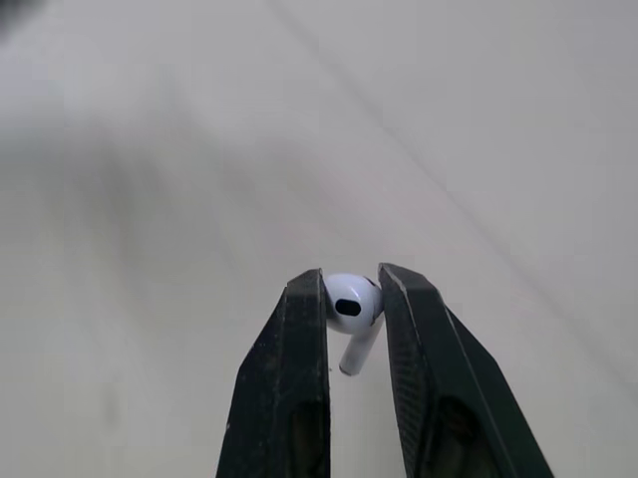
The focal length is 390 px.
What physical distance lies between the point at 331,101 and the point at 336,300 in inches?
8.85

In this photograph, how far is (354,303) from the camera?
0.302 ft

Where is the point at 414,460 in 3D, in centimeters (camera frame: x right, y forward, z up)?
(1.6, 6.7, -3.8)

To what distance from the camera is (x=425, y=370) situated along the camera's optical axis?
0.207ft

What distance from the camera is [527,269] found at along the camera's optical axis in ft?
0.664

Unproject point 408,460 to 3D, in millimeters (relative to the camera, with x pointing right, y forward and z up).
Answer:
(16, 71, -40)

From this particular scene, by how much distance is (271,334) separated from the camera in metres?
0.071

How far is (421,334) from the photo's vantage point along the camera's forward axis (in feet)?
0.224

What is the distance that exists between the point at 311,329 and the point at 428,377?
0.070 feet

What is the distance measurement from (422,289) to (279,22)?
339 mm

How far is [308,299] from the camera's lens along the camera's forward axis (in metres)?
0.077

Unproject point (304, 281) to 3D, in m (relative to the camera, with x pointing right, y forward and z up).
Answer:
(-0.003, 0.085, -0.009)

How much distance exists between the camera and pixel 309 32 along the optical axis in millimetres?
334

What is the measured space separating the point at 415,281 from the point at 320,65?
27.0 cm

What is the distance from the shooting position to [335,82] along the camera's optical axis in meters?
0.296

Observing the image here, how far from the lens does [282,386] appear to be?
6.2 cm
